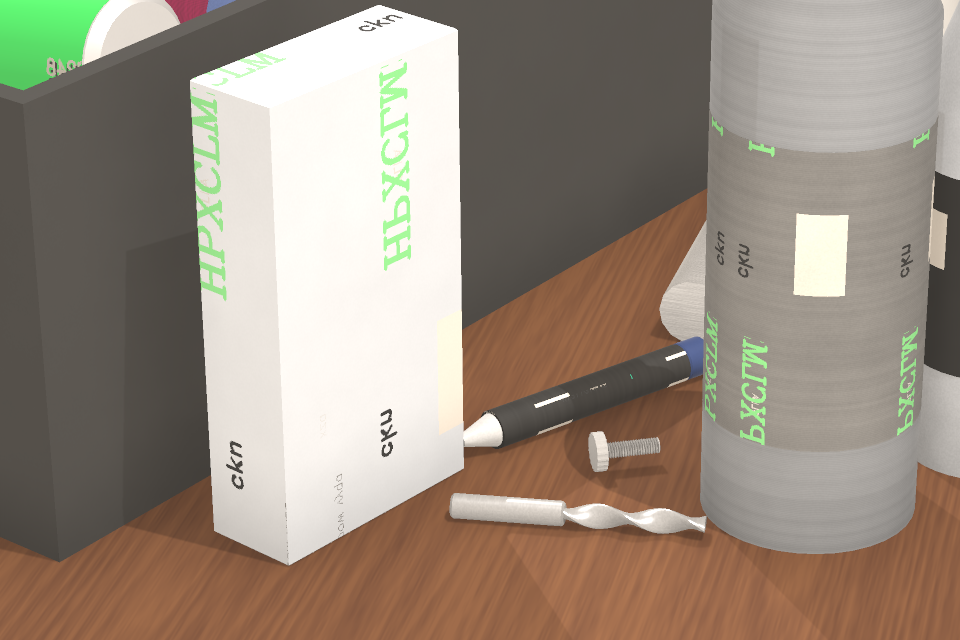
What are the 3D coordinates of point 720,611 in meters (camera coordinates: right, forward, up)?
(0.080, 1.048, -0.097)

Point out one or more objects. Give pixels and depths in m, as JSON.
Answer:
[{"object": "marker", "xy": [587, 395], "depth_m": 1.163}, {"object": "box", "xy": [330, 277], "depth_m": 1.048}]

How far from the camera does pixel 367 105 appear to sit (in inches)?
40.84

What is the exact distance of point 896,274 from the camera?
41.04 inches

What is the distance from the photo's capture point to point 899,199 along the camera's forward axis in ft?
3.38

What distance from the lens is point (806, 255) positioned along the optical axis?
103.2 centimetres

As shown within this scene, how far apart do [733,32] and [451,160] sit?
118 mm

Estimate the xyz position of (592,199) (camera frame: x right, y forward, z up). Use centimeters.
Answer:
(4.6, 129.0, 5.0)

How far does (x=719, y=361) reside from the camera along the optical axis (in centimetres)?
107.1

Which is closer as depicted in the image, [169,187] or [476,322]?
[169,187]

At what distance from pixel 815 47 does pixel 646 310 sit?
0.887 ft

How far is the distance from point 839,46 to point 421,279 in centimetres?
17.6

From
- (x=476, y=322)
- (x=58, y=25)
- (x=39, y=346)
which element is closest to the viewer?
(x=39, y=346)

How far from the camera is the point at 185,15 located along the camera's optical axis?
146.2 centimetres

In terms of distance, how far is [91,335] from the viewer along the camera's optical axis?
106.2 centimetres

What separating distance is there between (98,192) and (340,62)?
9.2 cm

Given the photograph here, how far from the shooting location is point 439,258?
1.09 m
